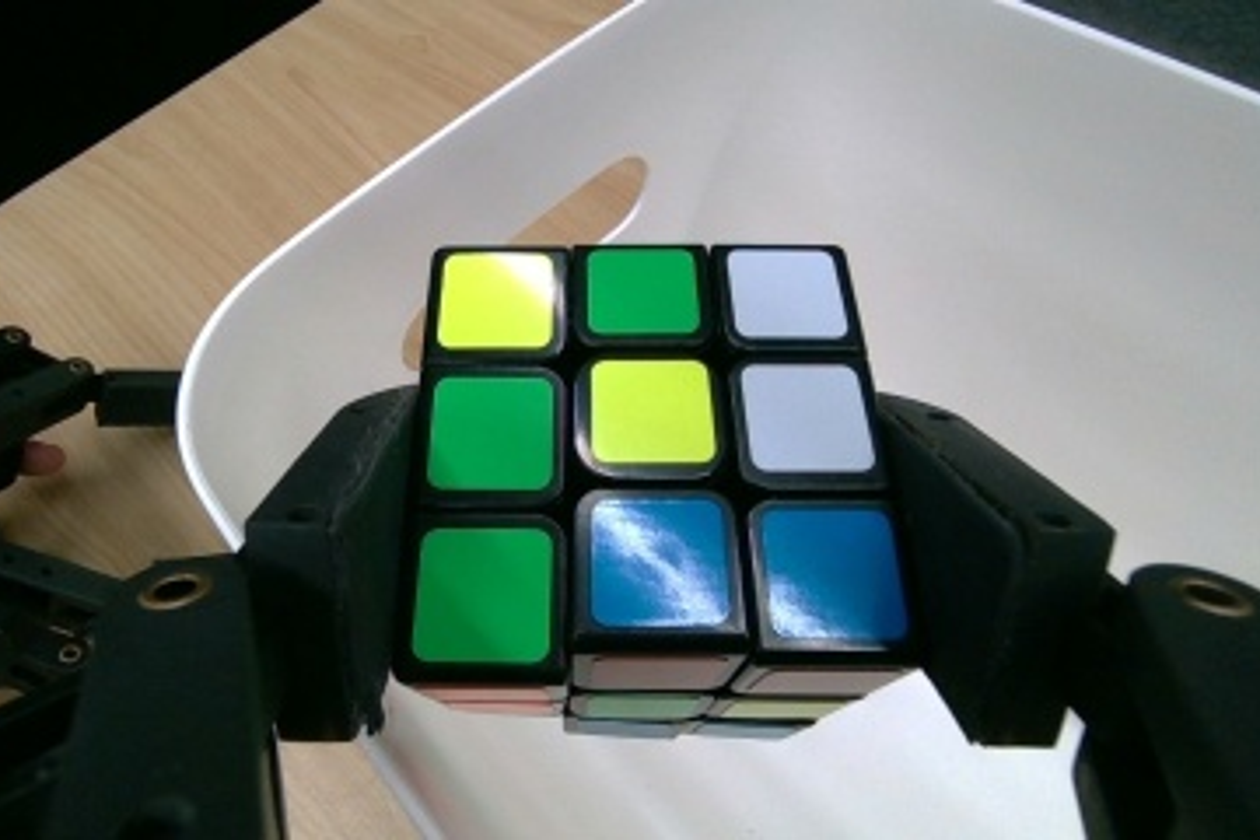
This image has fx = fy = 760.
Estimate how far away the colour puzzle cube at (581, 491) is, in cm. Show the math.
Physical size ~ 5.5 cm
Opposite edges: (414, 491), (887, 491)
Apparent size = 887 - 414 = 473 px
Distance from the camera = focal length * physical size / apparent size = 760 * 5.5 / 473 = 8.8 cm
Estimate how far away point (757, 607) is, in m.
0.082
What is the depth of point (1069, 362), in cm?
19.5
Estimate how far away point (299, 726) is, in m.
0.073
